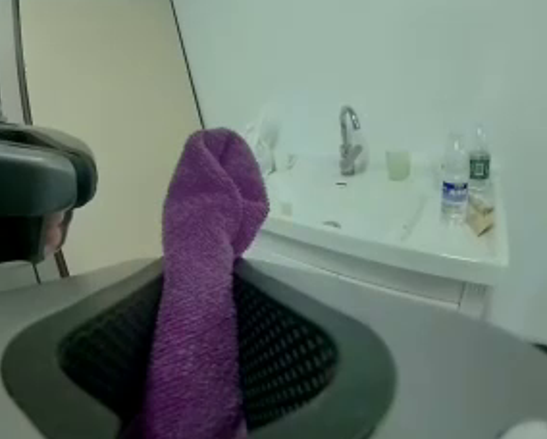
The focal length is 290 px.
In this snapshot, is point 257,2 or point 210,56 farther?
point 210,56

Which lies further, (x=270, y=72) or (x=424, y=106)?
(x=270, y=72)

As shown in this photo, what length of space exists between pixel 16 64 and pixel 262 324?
168.9 cm

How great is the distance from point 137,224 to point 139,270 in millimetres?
1409

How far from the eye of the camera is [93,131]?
1.132m

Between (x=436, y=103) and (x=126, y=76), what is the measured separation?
137.1cm

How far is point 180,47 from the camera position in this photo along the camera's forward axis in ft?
4.631

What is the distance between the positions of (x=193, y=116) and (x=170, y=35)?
19.98 inches

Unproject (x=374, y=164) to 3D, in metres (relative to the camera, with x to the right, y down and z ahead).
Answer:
(0.388, -0.192, 1.106)

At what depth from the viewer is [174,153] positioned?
1474mm

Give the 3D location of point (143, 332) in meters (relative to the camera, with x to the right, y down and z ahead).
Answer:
(-0.040, 0.039, 0.093)

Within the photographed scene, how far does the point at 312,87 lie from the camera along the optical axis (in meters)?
1.104

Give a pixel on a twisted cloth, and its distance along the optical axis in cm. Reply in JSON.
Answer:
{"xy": [201, 284], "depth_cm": 9.9}

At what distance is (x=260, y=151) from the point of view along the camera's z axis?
3.967ft

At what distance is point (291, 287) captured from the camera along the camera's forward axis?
9.5 centimetres

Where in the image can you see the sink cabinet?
[397,226]

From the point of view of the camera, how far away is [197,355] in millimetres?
88

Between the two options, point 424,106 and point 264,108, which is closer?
point 424,106

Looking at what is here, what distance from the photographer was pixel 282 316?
8.8 cm
